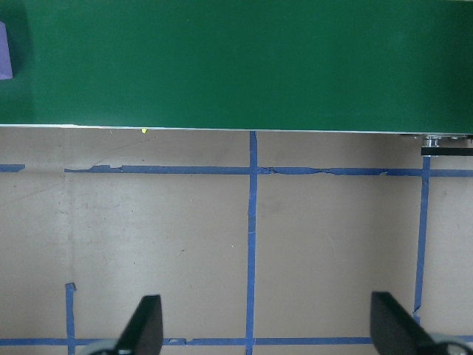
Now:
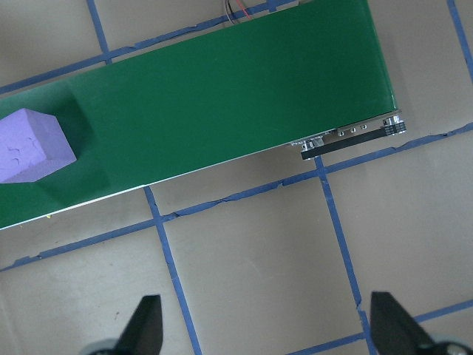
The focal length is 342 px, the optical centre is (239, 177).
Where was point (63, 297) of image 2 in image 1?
[132, 218]
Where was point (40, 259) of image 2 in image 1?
[120, 172]
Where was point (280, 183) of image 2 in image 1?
[384, 172]
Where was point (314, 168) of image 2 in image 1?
[420, 167]
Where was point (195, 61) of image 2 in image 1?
[366, 21]
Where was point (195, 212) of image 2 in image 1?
[293, 174]
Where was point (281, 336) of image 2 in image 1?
[334, 318]
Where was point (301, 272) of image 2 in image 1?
[374, 263]
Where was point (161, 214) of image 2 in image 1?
[259, 165]
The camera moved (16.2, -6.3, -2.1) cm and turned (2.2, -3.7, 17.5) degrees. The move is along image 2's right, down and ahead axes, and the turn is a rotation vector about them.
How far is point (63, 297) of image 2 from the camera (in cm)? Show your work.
In image 1: (132, 218)
Lens distortion: small
With the camera's turn undone = (132, 218) rotated by (-2.2, 3.7, -17.5) degrees = (174, 257)
Shift in x = 174 − 63 = 111 px
Pixels from centre = 174 − 239 = -65 px
Depth = (focal length × move right − pixels from centre × move ahead) ÷ shift = (342 × 16.2 − (-65) × (-2.1)) ÷ 111 = (5540.4 − 136.5) ÷ 111 = 5403.9 ÷ 111 = 48.7 cm
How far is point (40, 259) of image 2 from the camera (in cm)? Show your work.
In image 1: (120, 172)
Lens distortion: small
With the camera's turn undone = (120, 172) rotated by (-2.2, 3.7, -17.5) degrees = (150, 217)
Shift in x = 150 − 40 = 110 px
Pixels from centre = 150 − 239 = -89 px
Depth = (focal length × move right − pixels from centre × move ahead) ÷ shift = (342 × 16.2 − (-89) × (-2.1)) ÷ 110 = (5540.4 − 186.9) ÷ 110 = 5353.5 ÷ 110 = 48.7 cm
